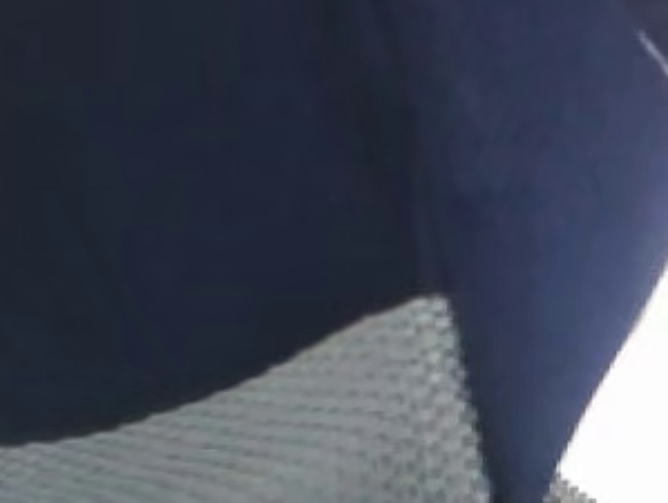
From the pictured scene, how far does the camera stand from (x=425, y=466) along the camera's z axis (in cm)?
10.0

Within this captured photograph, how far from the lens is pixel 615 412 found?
36.7cm

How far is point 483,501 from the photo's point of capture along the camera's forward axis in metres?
0.100

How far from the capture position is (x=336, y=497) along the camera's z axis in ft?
0.335

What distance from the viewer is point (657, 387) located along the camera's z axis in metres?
0.379
